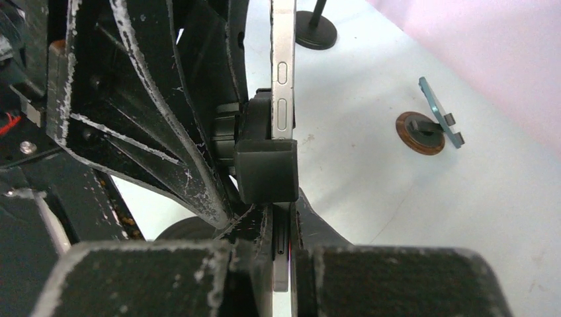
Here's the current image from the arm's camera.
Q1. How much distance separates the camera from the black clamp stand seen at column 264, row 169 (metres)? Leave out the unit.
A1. 0.099

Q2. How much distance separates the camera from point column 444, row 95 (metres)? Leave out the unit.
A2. 0.593

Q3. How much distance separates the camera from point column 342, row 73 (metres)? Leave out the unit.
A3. 0.550

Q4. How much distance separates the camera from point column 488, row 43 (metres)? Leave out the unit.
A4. 0.587

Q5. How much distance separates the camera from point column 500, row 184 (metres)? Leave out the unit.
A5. 0.490

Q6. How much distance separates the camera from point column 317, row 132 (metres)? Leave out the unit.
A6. 0.454

